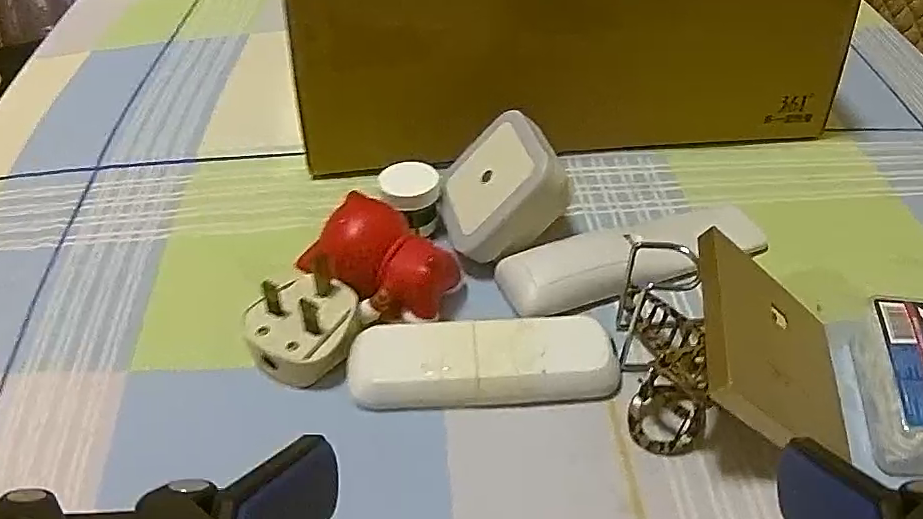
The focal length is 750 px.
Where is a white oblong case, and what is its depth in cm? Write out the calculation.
Pixel: (482, 364)
Edge pixels: (347, 368), (618, 359)
Size in the image = sqrt((618 - 347)**2 + (368 - 359)**2) = 271 px
Actual size ~ 11.4 cm
Distance = focal length * actual size / size in the image = 750 * 11.4 / 271 = 31.5 cm
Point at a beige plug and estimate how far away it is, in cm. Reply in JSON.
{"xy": [297, 329], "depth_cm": 30.6}
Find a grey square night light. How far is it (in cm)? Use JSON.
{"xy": [502, 184], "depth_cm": 35.4}
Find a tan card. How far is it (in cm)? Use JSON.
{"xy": [762, 344], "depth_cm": 28.3}
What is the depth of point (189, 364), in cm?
30.9
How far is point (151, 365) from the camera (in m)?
0.31
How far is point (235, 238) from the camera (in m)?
0.38
